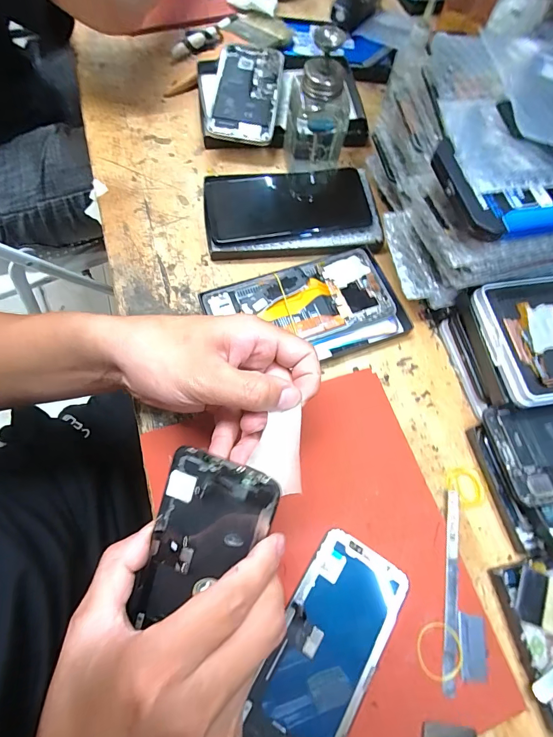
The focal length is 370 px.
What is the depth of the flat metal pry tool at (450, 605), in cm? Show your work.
Edge pixels: (455, 490), (450, 696)
Actual size parallel to the image plane ≈ 14.7 cm
Size in the image = sqrt((455 - 450)^2 + (696 - 490)^2) = 206 px
Depth = focal length * actual size / size in the image = 370 * 14.7 / 206 = 26.4 cm
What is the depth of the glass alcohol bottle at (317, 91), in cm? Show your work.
Edge pixels: (331, 24), (312, 176)
Actual size parallel to the image plane ≈ 15.3 cm
Size in the image = sqrt((331 - 312)^2 + (176 - 24)^2) = 153 px
Depth = focal length * actual size / size in the image = 370 * 15.3 / 153 = 37.0 cm
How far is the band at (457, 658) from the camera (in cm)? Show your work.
Edge pixels: (439, 621), (439, 683)
Actual size parallel to the image plane ≈ 4.2 cm
Size in the image = 683 - 621 = 62 px
Depth = focal length * actual size / size in the image = 370 * 4.2 / 62 = 25.1 cm
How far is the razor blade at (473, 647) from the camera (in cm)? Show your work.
Edge pixels: (471, 615), (475, 682)
Actual size parallel to the image plane ≈ 4.7 cm
Size in the image = sqrt((475 - 471)^2 + (682 - 615)^2) = 67 px
Depth = focal length * actual size / size in the image = 370 * 4.7 / 67 = 26.0 cm
